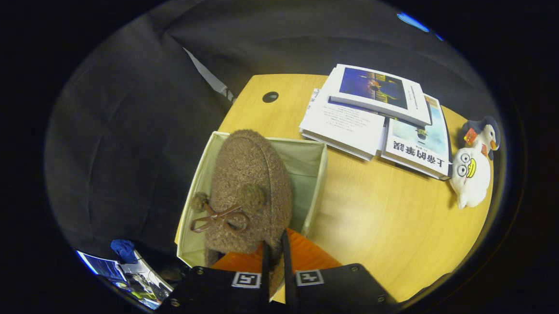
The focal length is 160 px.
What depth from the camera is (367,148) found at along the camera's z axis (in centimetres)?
27.1

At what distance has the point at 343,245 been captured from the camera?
26.4cm

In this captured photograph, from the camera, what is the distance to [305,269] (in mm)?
68

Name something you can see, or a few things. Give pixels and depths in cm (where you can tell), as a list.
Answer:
- wooden table [385, 225]: 25.3 cm
- fuzzy brown shoe [246, 182]
- open storage box [315, 182]

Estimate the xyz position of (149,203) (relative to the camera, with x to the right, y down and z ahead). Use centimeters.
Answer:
(-69.9, 26.5, 59.4)

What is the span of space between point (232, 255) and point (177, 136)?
82.1 cm

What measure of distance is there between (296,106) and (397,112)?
0.982 feet

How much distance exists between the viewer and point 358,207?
29.3cm

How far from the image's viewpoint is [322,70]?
488 mm

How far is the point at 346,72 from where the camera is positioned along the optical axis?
33.0 centimetres

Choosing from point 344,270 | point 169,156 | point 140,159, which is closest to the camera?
point 344,270

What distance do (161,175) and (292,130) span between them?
2.348ft

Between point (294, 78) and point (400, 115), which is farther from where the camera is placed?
point (294, 78)

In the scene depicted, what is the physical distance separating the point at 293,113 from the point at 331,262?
1.463ft

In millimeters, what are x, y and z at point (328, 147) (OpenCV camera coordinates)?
(120, -27, 378)

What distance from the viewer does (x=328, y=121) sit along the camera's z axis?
318 millimetres

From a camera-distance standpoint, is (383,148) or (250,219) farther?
(383,148)

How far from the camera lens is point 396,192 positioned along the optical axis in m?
0.278
